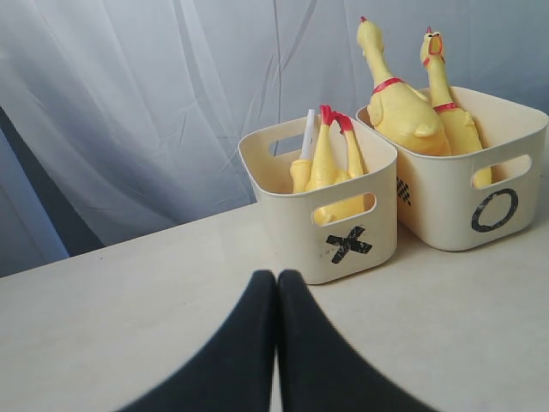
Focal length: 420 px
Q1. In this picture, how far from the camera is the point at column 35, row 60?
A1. It's roughly 77.1 centimetres from the lens.

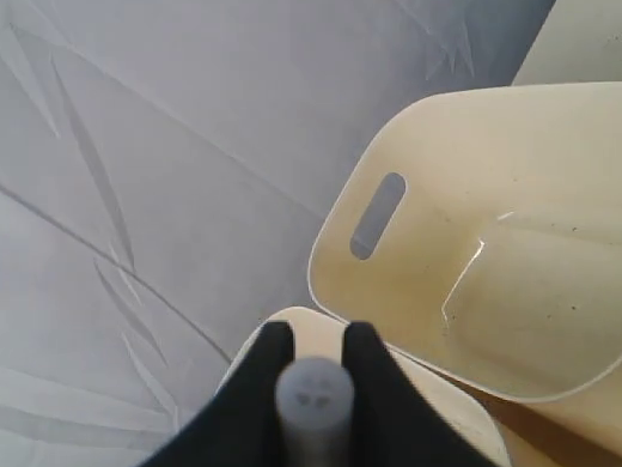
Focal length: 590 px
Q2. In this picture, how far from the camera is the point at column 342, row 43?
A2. It's roughly 62.6 centimetres from the lens.

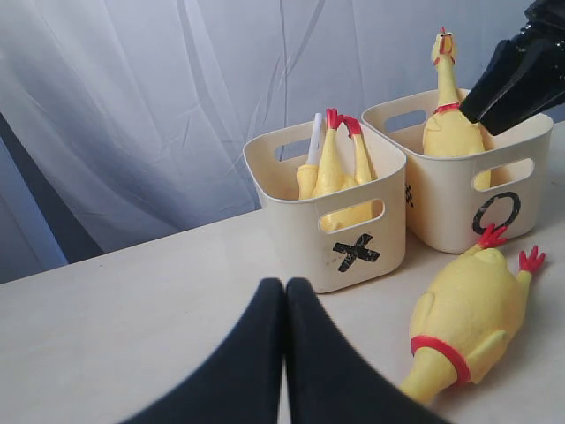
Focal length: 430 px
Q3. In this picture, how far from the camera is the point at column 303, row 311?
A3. It's roughly 9.5 centimetres from the lens.

